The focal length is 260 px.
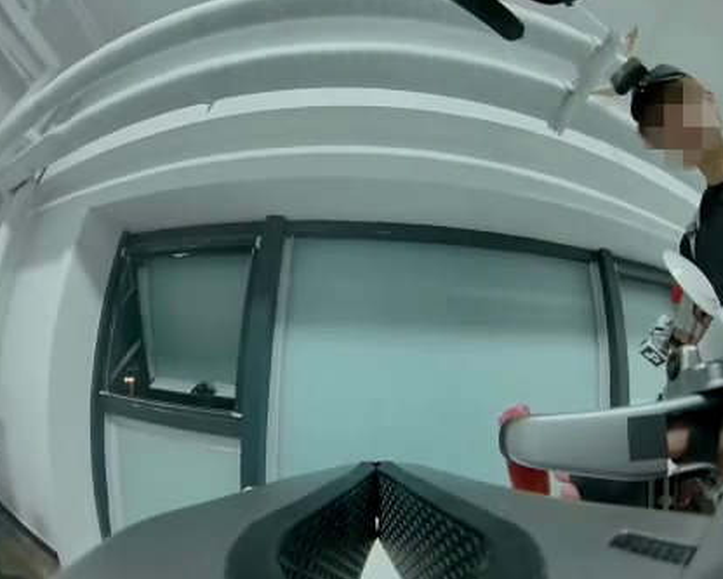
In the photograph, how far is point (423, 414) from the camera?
95.3 cm

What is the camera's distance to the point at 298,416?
3.173 feet

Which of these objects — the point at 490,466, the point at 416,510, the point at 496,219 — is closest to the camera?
the point at 416,510

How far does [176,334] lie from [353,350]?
1.024 metres

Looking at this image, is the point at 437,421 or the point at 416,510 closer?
the point at 416,510

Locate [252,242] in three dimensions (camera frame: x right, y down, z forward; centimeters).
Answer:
(-48.7, -22.0, 116.3)

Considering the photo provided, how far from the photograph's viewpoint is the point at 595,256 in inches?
45.32

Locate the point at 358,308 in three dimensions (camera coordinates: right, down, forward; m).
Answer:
(-0.011, 0.080, 1.112)

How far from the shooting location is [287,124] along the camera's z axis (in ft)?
2.989

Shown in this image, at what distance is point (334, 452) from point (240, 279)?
3.072ft

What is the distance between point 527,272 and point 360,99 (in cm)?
102.6

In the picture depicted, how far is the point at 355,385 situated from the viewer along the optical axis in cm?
100.4

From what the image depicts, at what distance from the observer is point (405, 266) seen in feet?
3.840

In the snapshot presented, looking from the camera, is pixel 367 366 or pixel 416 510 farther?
pixel 367 366

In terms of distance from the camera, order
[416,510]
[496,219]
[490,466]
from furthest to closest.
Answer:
1. [496,219]
2. [490,466]
3. [416,510]

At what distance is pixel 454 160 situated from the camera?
0.929 m

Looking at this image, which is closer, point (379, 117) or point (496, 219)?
point (379, 117)

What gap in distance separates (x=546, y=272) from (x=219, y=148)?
1574 mm

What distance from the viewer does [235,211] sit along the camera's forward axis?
112.5cm

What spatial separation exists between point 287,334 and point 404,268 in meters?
0.581

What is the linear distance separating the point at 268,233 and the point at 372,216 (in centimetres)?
45.7

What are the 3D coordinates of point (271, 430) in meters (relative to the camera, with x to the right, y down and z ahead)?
(-0.372, 0.555, 0.934)

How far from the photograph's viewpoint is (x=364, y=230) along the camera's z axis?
1.179 metres
